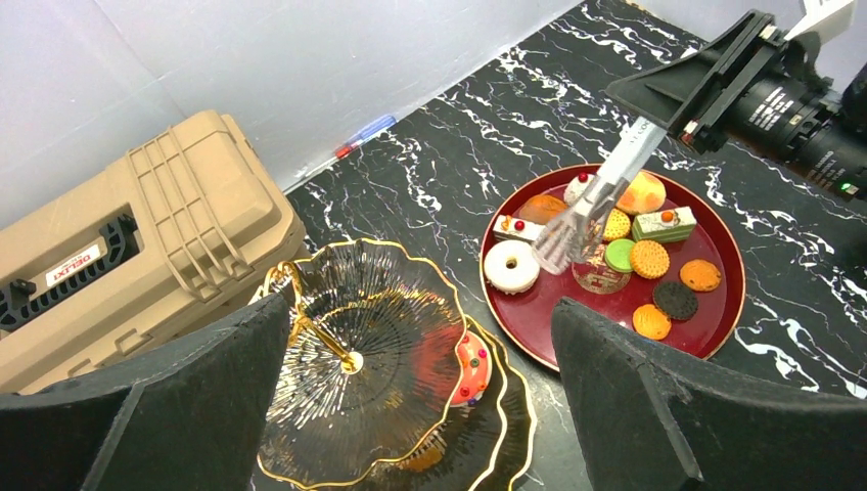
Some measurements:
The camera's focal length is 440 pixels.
how far do the fingers have to go forward to get to the white donut located at x=510, y=261
Answer:
Approximately 26.7 cm.
Would a move to the left bring the gripper in line with the white donut located at x=510, y=261?
Answer:
No.
